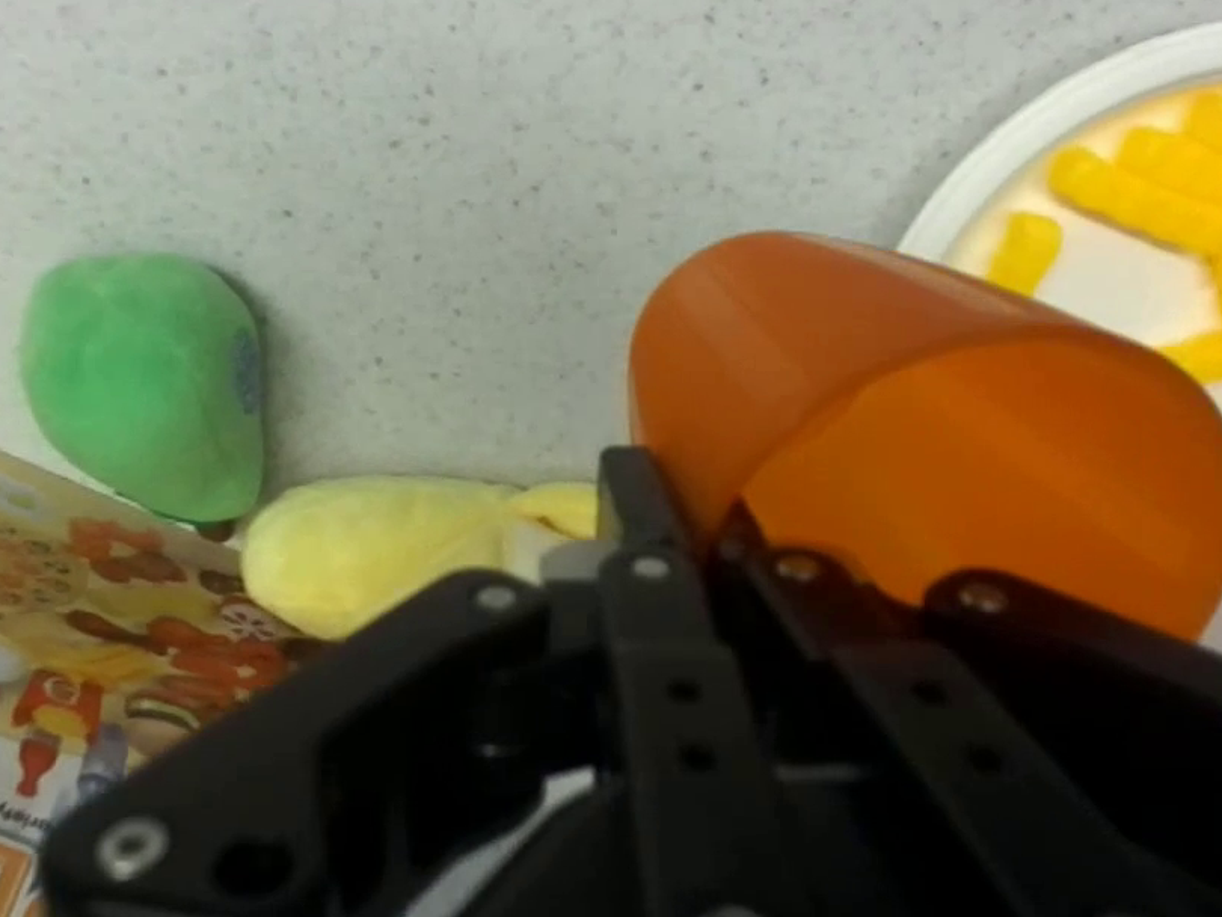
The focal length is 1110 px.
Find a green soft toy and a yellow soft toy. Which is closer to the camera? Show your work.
Green soft toy: at (136, 340), depth ≈ 27.6 cm
Yellow soft toy: at (358, 539), depth ≈ 31.8 cm
Compare the depths: 27.6 < 31.8
Answer: green soft toy
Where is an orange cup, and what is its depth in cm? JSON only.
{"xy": [881, 355], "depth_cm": 13.7}
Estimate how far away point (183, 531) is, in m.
0.367
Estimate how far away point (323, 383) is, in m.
0.340
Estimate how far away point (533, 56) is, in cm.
29.0
